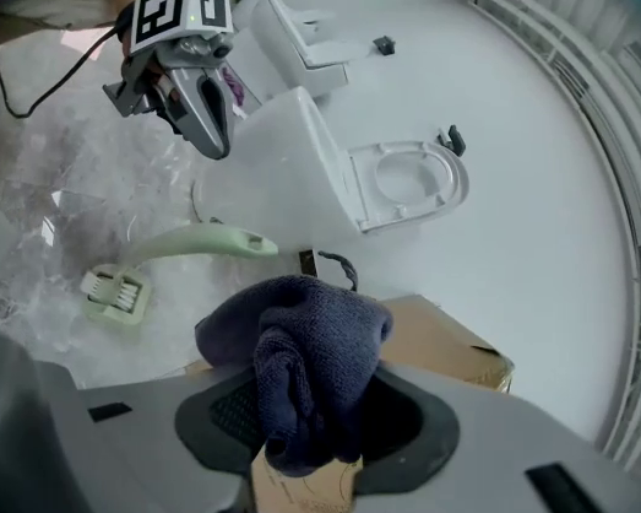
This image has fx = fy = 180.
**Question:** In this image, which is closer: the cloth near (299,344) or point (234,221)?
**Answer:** The cloth near (299,344).

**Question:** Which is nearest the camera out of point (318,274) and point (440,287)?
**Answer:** Point (440,287).

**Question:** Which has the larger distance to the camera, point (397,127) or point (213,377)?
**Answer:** Point (397,127).

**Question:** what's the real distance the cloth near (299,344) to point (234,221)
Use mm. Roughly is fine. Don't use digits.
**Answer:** Five hundred fourteen millimetres.

